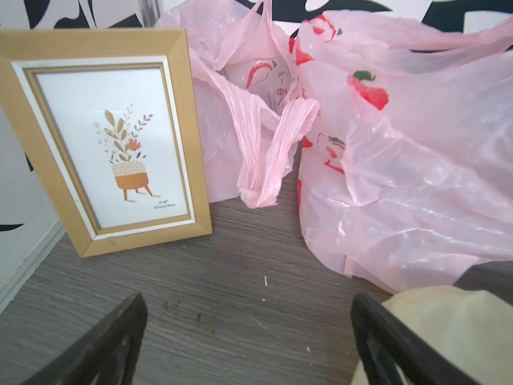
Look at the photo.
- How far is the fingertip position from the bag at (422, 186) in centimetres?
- The bag at (422, 186) is 18.2 centimetres away.
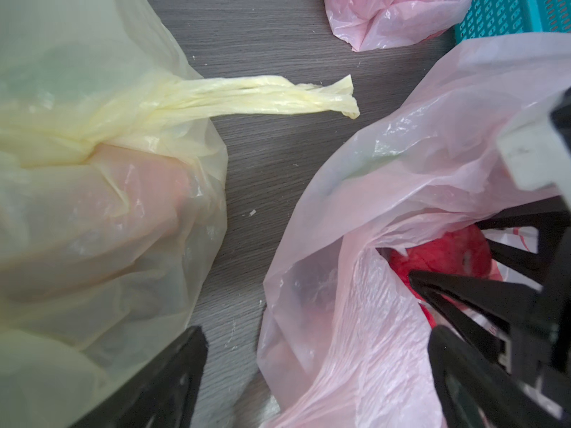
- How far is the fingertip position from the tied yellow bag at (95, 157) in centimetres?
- The tied yellow bag at (95, 157) is 12.6 centimetres away.
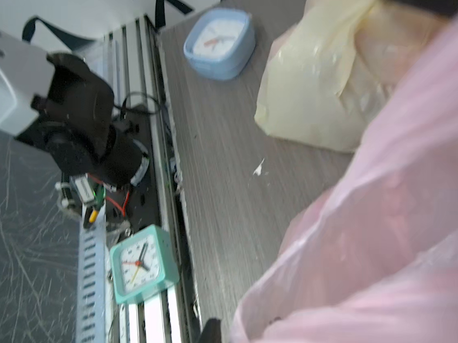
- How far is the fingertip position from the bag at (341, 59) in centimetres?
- The bag at (341, 59) is 19.6 centimetres away.
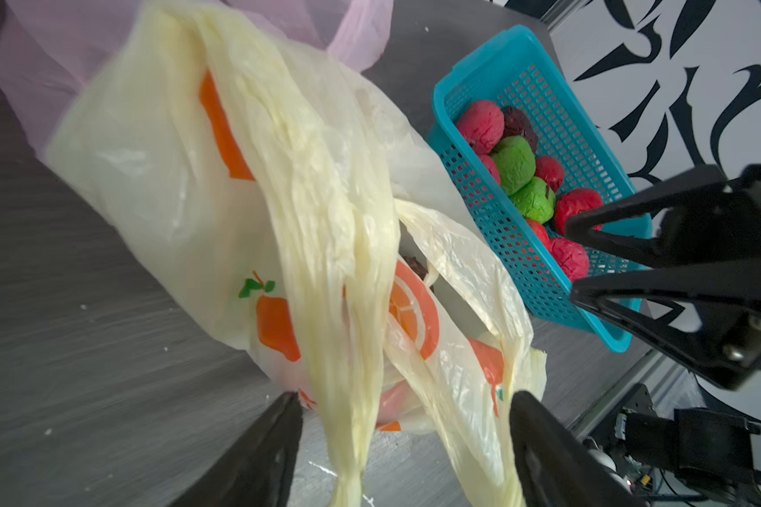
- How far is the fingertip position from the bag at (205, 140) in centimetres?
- The bag at (205, 140) is 10.7 centimetres away.
